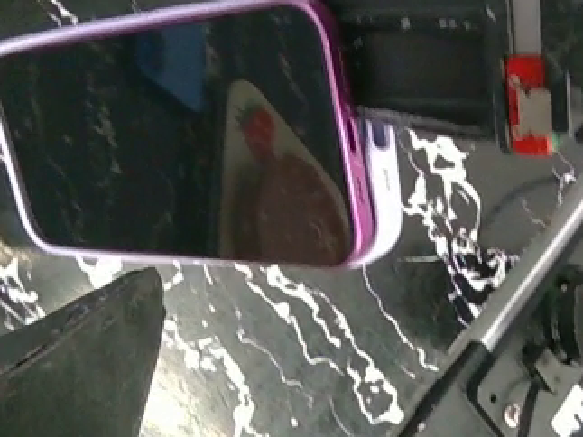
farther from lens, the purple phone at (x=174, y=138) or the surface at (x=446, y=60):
the purple phone at (x=174, y=138)
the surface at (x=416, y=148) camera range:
42 centimetres
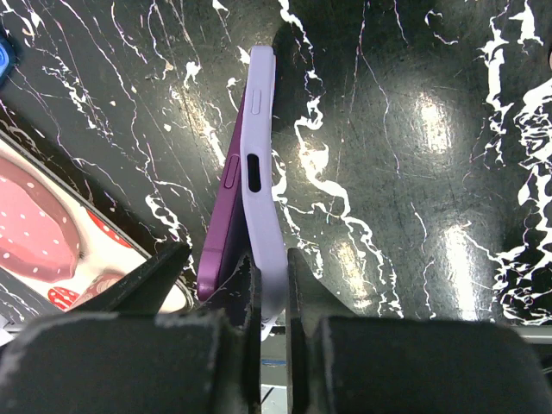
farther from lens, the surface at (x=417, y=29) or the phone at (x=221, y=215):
the surface at (x=417, y=29)
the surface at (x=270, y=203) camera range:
13 centimetres
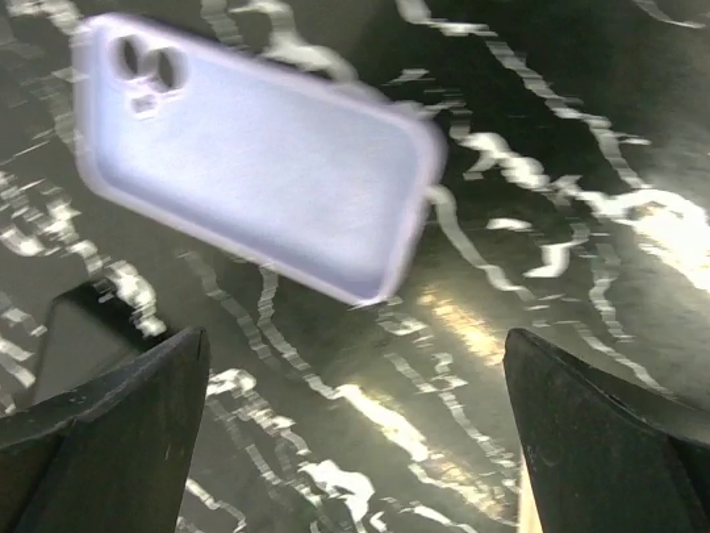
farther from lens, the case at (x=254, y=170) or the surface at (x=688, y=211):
the case at (x=254, y=170)
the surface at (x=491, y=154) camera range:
18 centimetres
